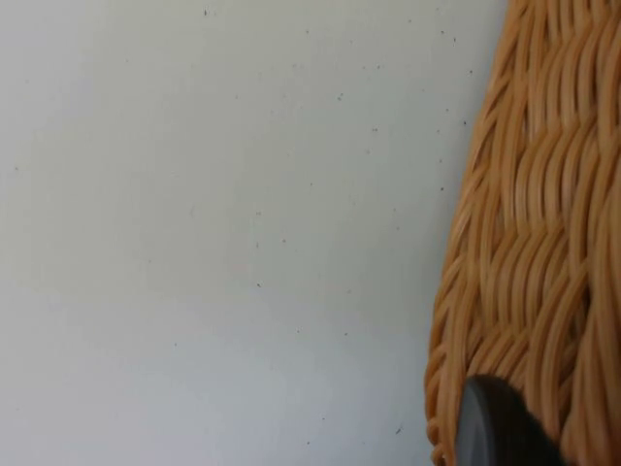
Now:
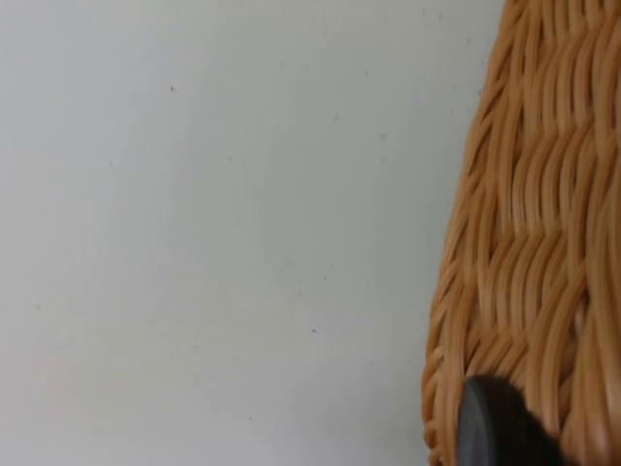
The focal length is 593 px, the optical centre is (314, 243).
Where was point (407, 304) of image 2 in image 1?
[356, 294]
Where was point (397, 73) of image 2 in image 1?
[410, 89]
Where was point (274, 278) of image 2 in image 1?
[247, 233]
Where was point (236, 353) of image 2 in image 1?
[192, 291]
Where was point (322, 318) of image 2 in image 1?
[278, 284]
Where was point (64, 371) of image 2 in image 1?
[31, 255]
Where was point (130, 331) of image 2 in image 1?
[103, 238]
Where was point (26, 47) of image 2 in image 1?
out of view
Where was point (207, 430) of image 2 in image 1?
[144, 352]
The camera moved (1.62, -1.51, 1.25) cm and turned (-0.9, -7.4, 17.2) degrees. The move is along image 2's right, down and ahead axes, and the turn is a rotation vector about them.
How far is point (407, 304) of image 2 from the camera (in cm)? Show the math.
Same point in image 1: (356, 294)
Lens distortion: small
Without the rotation = (356, 294) rotated by (0.9, 7.4, -17.2) degrees = (445, 259)
Parallax in y = 259 - 304 = -45 px
Pixels from centre = 259 - 243 = 16 px
Depth = (focal length * move down - pixels from centre * move ahead) / parallax = (593 * (-1.51) - 16 * 1.25) / (-45) = (-895.43 - 20) / (-45) = -915.43 / (-45) = 20.3 cm
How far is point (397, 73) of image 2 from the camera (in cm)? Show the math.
Same point in image 1: (410, 89)
Lens distortion: small
Without the rotation = (410, 89) rotated by (0.9, 7.4, -17.2) degrees = (437, 41)
Parallax in x = 437 - 397 = 40 px
Pixels from centre = 437 - 314 = 123 px
Depth = (focal length * move right - pixels from centre * move ahead) / parallax = (593 * 1.62 - 123 * 1.25) / 40 = (960.66 - 153.75) / 40 = 806.91 / 40 = 20.2 cm
